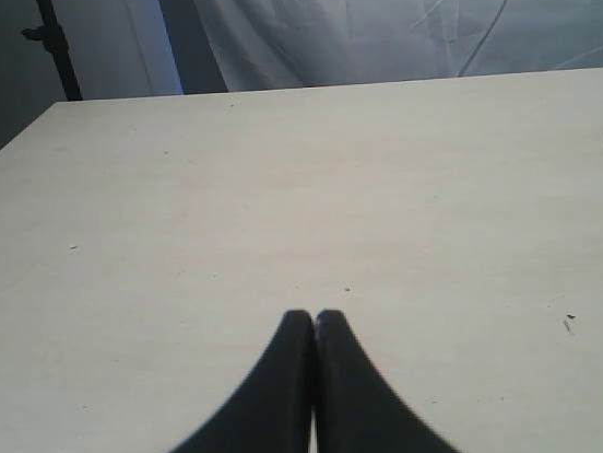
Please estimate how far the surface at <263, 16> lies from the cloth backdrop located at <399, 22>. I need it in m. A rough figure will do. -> 0.22 m.
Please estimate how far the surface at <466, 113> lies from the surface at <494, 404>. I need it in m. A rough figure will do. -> 0.36 m.
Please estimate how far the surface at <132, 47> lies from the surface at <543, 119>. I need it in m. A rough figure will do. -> 0.76 m.
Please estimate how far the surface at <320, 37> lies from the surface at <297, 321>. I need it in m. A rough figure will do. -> 0.78 m.
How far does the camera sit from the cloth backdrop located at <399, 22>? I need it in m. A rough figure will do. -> 0.77 m.
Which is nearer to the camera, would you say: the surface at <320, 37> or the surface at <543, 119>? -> The surface at <543, 119>.
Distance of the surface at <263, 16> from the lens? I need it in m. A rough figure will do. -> 0.85 m.
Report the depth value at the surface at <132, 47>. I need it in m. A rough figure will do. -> 1.00 m.
